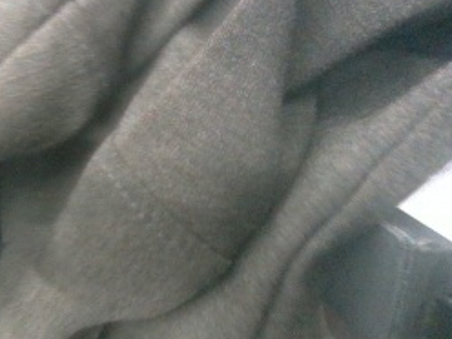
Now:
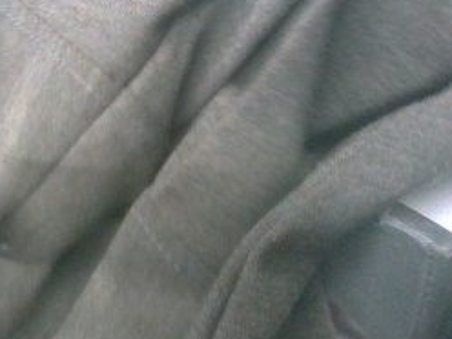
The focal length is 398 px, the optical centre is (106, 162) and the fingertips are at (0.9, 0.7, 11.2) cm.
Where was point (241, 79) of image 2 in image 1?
[204, 20]
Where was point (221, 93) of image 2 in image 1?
[182, 34]
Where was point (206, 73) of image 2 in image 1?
[165, 8]
